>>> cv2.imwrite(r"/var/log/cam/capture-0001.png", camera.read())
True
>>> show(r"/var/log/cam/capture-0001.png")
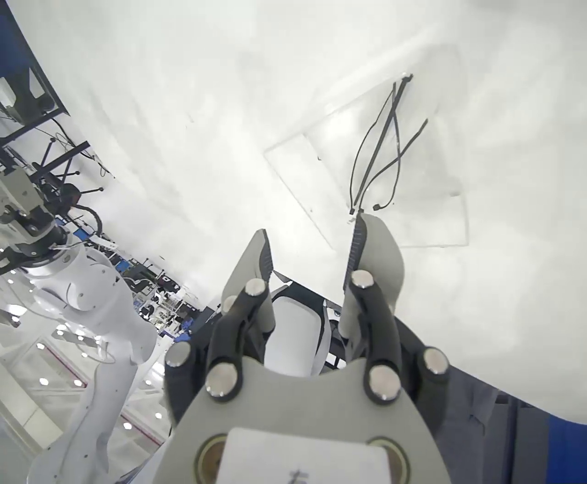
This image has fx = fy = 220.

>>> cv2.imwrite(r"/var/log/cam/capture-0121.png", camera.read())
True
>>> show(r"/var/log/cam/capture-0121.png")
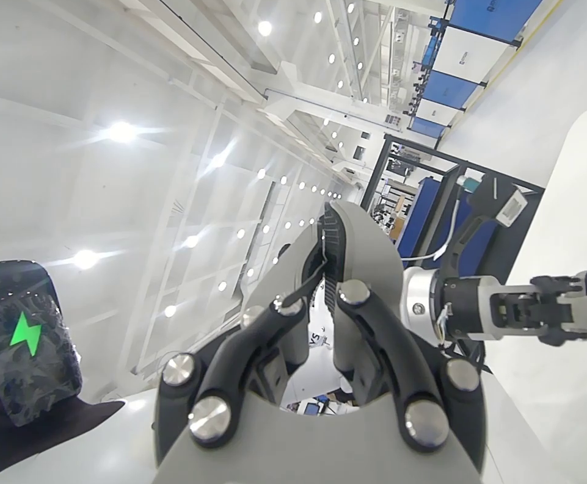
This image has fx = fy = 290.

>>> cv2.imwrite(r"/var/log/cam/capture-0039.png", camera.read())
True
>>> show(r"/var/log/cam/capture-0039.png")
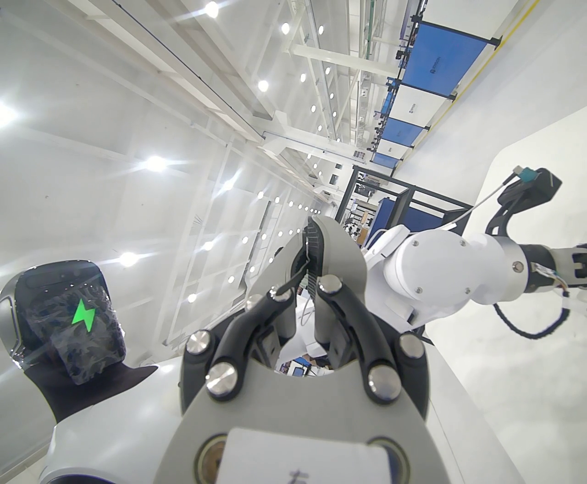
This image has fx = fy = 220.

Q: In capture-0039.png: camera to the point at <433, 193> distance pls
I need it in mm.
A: 1317 mm
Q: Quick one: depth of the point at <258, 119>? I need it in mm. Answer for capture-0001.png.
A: 163 mm
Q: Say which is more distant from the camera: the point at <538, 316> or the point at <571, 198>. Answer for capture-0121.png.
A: the point at <571, 198>
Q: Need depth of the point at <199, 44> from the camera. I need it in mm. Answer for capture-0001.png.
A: 139 mm
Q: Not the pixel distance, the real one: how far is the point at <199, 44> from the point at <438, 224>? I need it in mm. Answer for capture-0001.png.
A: 210 mm
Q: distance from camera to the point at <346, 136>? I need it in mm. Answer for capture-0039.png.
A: 6661 mm
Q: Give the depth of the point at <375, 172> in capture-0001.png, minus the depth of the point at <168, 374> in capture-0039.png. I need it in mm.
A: -192 mm
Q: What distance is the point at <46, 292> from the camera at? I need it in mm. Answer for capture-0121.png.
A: 444 mm
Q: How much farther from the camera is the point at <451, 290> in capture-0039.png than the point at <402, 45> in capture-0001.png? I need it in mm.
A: 108 mm
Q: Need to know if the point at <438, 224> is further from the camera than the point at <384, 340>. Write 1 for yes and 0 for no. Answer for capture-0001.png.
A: 1
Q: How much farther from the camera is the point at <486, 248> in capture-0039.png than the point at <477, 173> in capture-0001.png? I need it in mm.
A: 102 mm
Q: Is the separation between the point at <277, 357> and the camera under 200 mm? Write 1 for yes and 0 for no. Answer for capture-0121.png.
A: 1
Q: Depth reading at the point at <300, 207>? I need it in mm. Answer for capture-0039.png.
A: 6771 mm
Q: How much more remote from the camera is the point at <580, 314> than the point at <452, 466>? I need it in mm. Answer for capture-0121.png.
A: 151 mm
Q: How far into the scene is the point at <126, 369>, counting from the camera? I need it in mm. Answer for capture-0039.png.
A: 369 mm
